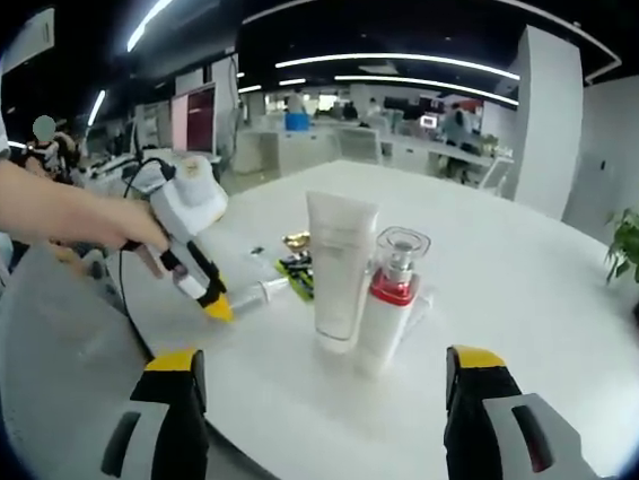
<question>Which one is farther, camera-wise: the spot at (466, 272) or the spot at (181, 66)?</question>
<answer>the spot at (181, 66)</answer>
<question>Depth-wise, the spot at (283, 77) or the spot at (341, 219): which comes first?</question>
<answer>the spot at (341, 219)</answer>
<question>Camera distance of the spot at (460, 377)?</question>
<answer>approximately 7.0 cm</answer>
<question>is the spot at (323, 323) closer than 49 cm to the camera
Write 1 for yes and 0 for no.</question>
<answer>1</answer>
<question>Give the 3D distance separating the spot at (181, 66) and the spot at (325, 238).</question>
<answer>approximately 74.4 cm</answer>
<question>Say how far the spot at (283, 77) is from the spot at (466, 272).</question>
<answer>approximately 563.1 cm</answer>
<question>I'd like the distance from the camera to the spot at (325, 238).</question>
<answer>approximately 20.1 cm</answer>
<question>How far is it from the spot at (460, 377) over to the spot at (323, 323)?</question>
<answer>approximately 18.9 cm</answer>
